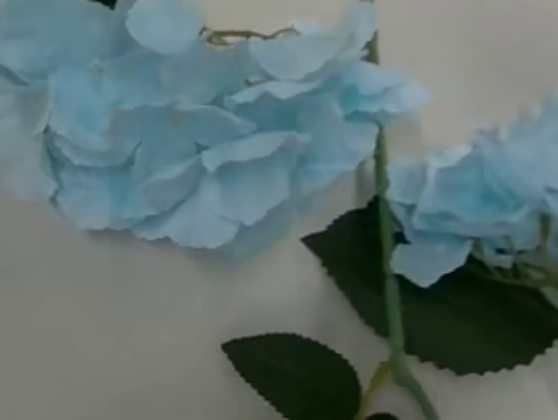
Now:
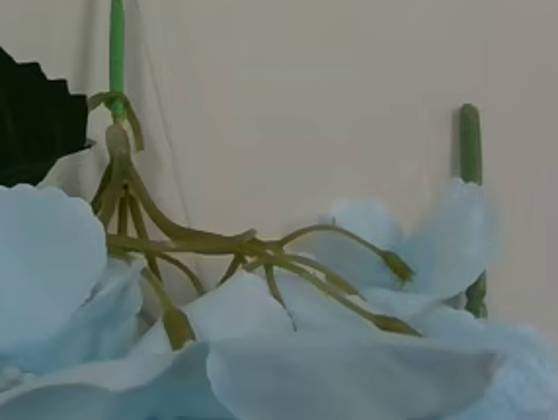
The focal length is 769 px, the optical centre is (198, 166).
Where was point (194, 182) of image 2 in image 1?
[211, 16]
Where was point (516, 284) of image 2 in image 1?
[396, 62]
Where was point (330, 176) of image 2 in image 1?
[286, 9]
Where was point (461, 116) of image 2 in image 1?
out of view
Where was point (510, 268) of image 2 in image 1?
[392, 54]
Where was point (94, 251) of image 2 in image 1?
[198, 13]
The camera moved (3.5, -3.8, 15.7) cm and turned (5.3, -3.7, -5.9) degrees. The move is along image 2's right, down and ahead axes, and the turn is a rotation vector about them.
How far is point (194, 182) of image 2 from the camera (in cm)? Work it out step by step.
In image 1: (211, 16)
Lens distortion: small
With the camera's turn undone = (211, 16) rotated by (-5.3, 3.7, 5.9) degrees = (272, 93)
Disparity in y = 93 - 182 = -89 px
Pixels from centre = 93 - 166 = -73 px
Depth = (focal length × move down - pixels from centre × move ahead) / disparity = (769 × (-3.8) - (-73) × 15.7) / (-89) = (-2922.2 - (-1146.1)) / (-89) = -1776.1 / (-89) = 20.0 cm
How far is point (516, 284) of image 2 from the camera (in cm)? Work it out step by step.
In image 1: (396, 62)
Lens distortion: small
With the camera's turn undone = (396, 62) rotated by (-5.3, 3.7, 5.9) degrees = (454, 156)
Disparity in y = 156 - 284 = -128 px
Pixels from centre = 156 - 166 = -10 px
Depth = (focal length × move down - pixels from centre × move ahead) / disparity = (769 × (-3.8) - (-10) × 15.7) / (-128) = (-2922.2 - (-157)) / (-128) = -2765.2 / (-128) = 21.6 cm
